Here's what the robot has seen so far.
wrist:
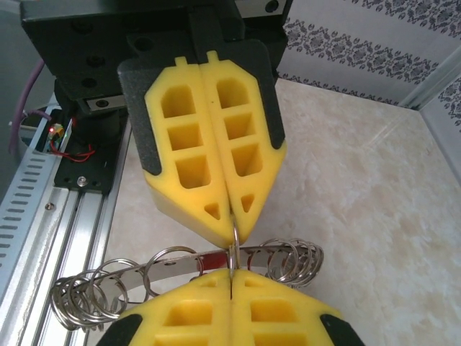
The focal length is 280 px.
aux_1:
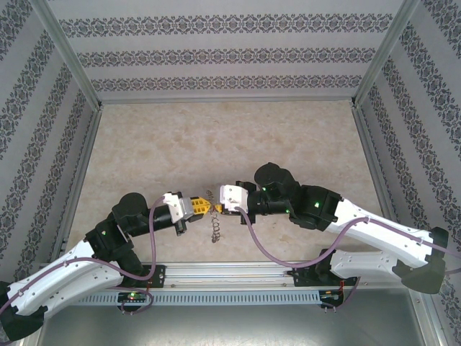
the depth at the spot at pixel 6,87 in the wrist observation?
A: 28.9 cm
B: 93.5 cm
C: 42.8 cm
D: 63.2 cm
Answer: C: 42.8 cm
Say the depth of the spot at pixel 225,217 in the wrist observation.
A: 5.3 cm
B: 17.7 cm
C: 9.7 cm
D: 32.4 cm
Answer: C: 9.7 cm
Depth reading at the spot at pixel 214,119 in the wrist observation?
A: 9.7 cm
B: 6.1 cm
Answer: A: 9.7 cm
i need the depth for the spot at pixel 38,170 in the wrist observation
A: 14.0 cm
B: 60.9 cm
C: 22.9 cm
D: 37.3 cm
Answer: D: 37.3 cm
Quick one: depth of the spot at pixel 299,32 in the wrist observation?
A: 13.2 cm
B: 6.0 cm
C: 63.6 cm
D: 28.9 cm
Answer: C: 63.6 cm
